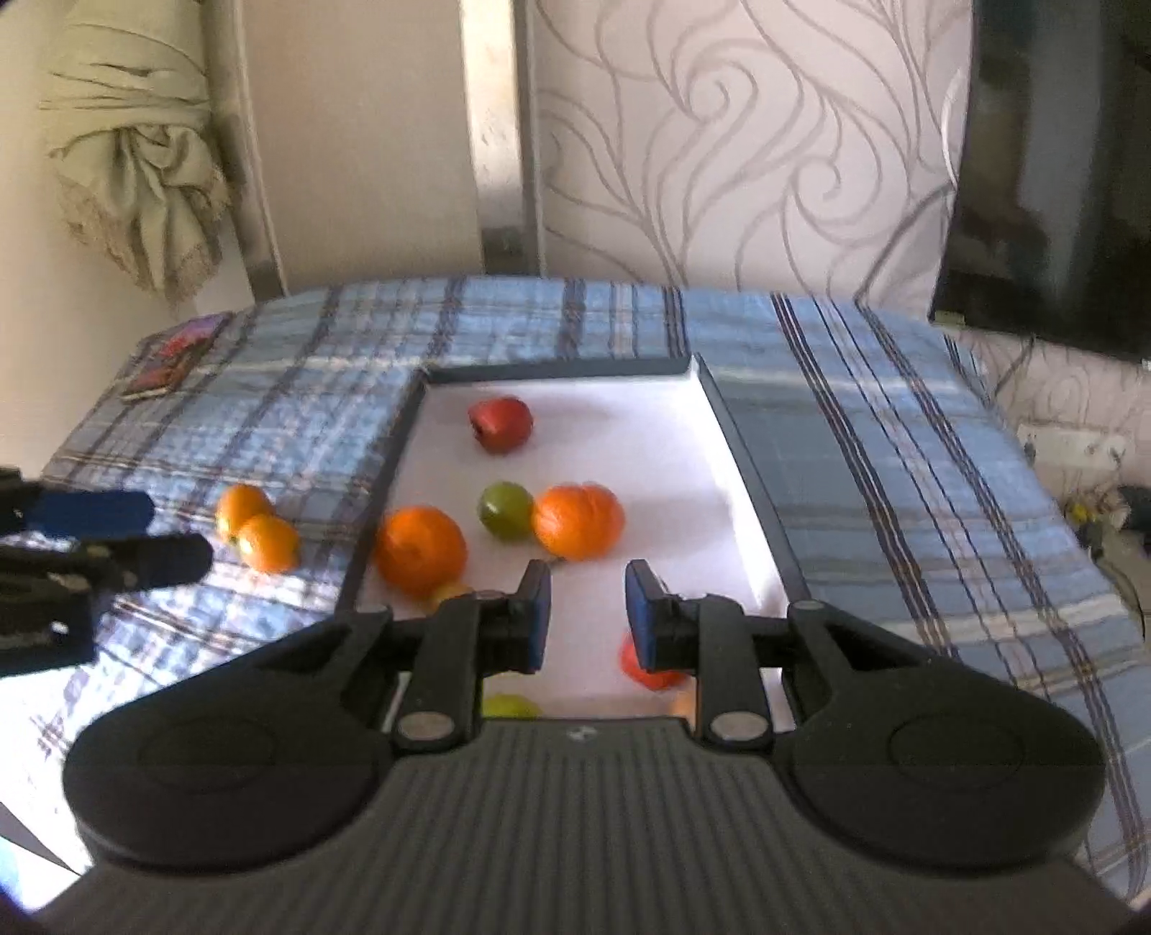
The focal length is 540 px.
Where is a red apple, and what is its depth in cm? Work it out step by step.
Position in the image: (501, 423)
Edge pixels: (475, 434), (531, 414)
Span in the image = sqrt((531 - 475)^2 + (434 - 414)^2) = 59 px
Real span: about 3.4 cm
Distance = focal length * real span / span in the image = 540 * 3.4 / 59 = 31.1 cm
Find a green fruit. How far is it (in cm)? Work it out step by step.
Position in the image: (505, 504)
Edge pixels: (503, 539), (507, 482)
Span in the image = sqrt((507 - 503)^2 + (539 - 482)^2) = 57 px
Real span: about 2.7 cm
Distance = focal length * real span / span in the image = 540 * 2.7 / 57 = 25.6 cm
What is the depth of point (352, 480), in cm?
29.8
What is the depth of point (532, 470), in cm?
29.6
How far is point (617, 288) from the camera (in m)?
0.463
